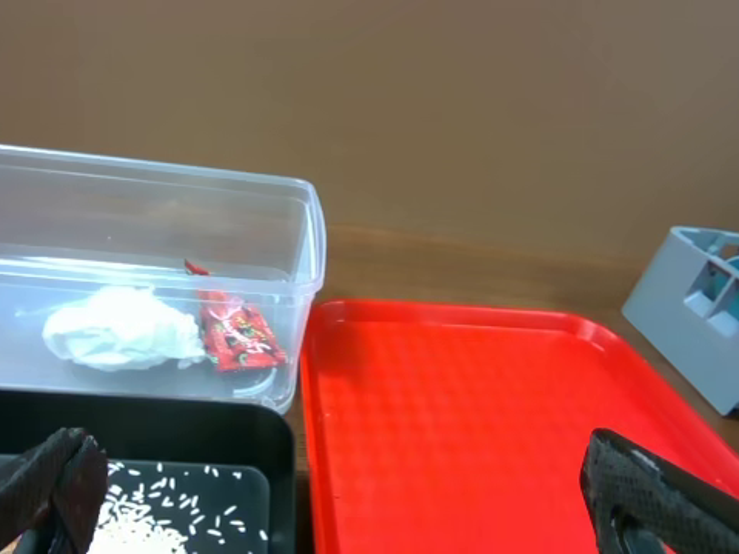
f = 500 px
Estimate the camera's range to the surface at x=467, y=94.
55.5 cm
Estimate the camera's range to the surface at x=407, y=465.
31.4 cm
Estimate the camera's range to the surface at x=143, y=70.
50.6 cm
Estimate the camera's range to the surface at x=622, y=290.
58.9 cm
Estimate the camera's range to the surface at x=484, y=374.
40.5 cm
